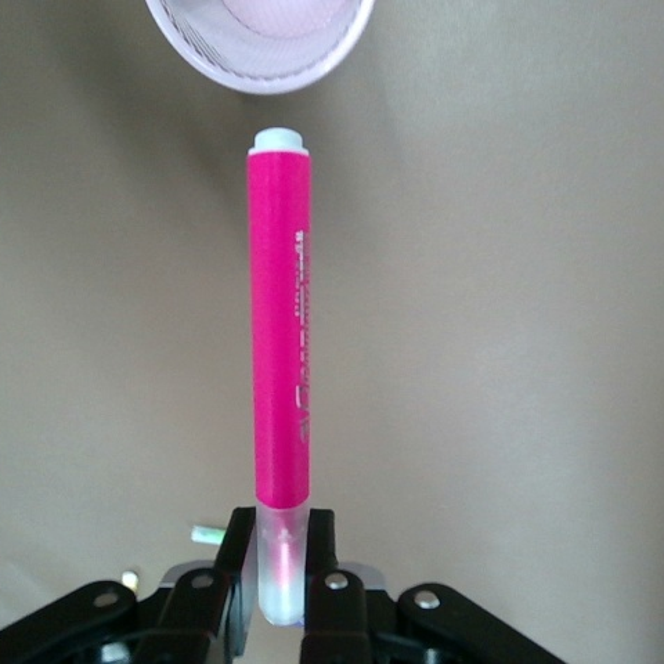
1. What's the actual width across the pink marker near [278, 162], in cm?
Roughly 1.4 cm.
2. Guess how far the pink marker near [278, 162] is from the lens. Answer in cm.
12.1 cm from the camera.
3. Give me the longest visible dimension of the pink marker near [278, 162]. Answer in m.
Around 0.131 m, longest side.
